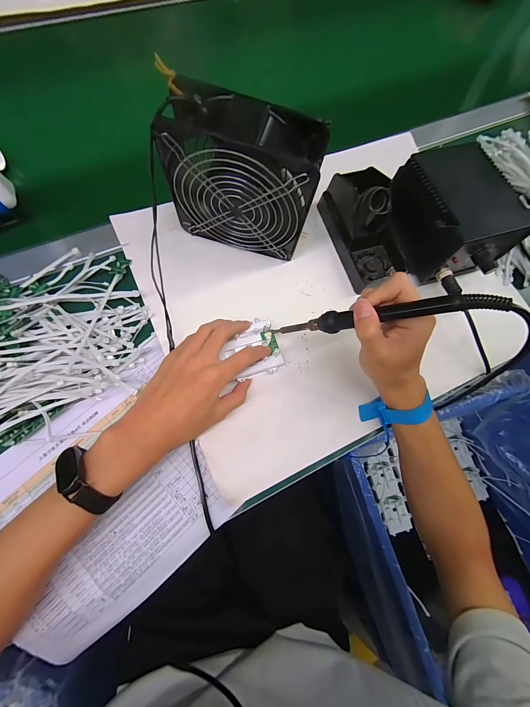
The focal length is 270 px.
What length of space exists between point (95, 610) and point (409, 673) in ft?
1.517

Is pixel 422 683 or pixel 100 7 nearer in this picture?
pixel 422 683

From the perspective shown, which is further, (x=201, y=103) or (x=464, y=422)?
(x=464, y=422)

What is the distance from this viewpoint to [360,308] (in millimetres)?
238

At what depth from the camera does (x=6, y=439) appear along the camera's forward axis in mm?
281

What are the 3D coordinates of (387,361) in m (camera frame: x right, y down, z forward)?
(0.111, 0.007, 0.249)

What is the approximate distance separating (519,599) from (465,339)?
2.166 ft

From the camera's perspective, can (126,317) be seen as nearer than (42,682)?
Yes

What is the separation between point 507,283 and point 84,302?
0.565 meters

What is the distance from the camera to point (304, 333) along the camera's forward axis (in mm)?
352

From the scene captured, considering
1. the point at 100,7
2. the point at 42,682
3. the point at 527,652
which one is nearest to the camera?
the point at 527,652

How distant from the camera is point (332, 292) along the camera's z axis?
1.194 feet

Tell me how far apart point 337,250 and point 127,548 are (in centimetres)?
42.6

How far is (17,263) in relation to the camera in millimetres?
371

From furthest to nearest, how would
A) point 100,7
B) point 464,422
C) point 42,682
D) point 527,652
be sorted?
point 464,422
point 100,7
point 42,682
point 527,652

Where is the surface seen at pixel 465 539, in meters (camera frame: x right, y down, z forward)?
(0.222, 0.206, 0.304)

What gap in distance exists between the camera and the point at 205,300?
359 millimetres

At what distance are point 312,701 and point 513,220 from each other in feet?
1.850

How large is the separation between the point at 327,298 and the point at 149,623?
0.557m

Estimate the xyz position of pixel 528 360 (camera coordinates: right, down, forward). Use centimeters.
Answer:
(88.4, 2.4, 92.2)

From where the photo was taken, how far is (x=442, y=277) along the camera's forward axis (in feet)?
1.158

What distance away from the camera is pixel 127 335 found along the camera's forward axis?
1.045 feet

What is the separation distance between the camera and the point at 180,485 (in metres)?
0.292
